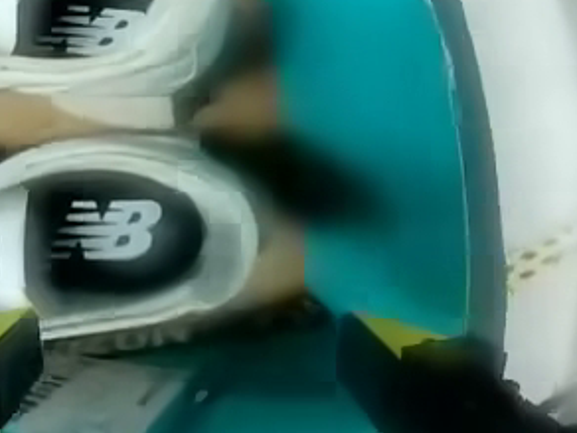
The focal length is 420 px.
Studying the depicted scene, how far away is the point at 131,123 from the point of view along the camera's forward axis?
217 millimetres

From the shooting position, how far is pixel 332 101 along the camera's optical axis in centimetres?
19.5

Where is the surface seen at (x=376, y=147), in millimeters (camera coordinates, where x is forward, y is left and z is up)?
(170, -37, 28)

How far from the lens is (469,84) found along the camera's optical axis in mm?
321

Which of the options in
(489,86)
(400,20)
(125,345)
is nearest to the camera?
(400,20)

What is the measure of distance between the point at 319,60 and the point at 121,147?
10.7 centimetres

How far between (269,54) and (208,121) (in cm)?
5.9

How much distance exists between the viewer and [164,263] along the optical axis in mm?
193

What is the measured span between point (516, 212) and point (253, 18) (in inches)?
57.00

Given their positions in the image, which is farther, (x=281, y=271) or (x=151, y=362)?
(x=281, y=271)

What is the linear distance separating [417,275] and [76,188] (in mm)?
156

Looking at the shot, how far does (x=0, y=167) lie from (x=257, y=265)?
6.39 inches

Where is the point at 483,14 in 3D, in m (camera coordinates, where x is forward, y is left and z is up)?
(1.190, -0.698, 0.636)

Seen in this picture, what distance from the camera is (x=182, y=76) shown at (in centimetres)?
17.0

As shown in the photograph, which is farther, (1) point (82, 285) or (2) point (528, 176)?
(2) point (528, 176)

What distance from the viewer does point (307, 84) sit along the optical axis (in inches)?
8.50

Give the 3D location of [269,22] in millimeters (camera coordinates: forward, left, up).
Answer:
(241, 8, 120)

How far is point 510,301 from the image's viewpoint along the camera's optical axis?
1.446 metres

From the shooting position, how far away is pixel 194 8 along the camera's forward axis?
130 mm

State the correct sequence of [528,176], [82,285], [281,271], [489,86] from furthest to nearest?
[528,176]
[489,86]
[281,271]
[82,285]

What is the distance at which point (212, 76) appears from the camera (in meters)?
0.238

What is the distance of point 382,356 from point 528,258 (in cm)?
166.0

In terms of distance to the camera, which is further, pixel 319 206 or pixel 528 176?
pixel 528 176
